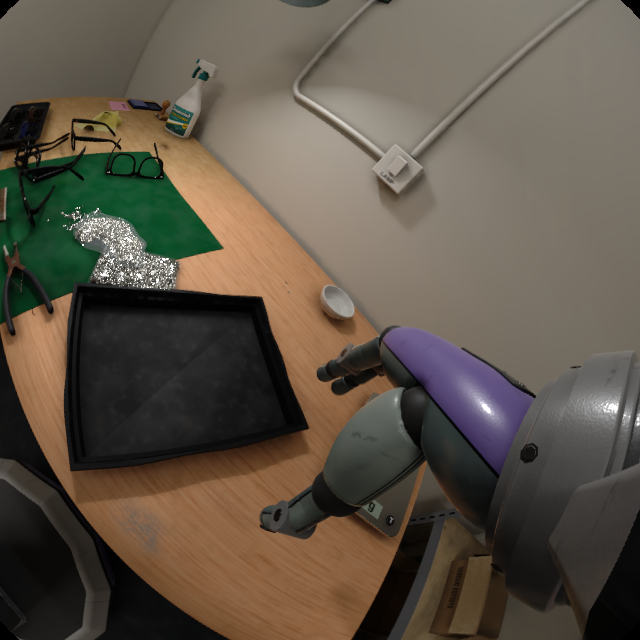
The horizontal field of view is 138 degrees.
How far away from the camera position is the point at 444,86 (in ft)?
1.183

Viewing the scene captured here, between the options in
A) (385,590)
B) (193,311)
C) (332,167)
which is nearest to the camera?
(193,311)

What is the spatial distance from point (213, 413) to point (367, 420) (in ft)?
0.875

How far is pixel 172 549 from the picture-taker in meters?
0.163

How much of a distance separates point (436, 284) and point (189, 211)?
0.552 metres

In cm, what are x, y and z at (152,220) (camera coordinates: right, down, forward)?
(-30.6, -18.2, 39.3)

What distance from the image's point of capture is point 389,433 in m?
0.073

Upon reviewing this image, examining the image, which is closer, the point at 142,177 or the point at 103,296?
the point at 103,296

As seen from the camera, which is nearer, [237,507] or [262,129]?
[237,507]

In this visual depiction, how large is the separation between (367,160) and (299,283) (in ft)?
1.052

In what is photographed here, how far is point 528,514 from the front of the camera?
0.026 meters

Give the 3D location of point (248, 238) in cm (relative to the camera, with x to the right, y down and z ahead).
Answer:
(-15.4, -17.6, 54.0)

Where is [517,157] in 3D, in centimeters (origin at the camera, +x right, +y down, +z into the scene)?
(39.6, -32.6, 35.5)

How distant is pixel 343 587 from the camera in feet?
0.726

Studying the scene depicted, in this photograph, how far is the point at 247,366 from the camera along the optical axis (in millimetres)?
361

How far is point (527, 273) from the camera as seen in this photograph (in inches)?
16.95

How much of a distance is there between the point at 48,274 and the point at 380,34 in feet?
2.666

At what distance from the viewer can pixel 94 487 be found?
15.3cm

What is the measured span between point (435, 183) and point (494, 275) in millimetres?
230

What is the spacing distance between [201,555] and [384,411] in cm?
27.5

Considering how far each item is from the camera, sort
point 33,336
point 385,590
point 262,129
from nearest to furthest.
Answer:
point 33,336
point 262,129
point 385,590

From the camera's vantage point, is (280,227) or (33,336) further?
(280,227)

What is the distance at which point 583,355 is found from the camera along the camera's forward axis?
0.398 meters
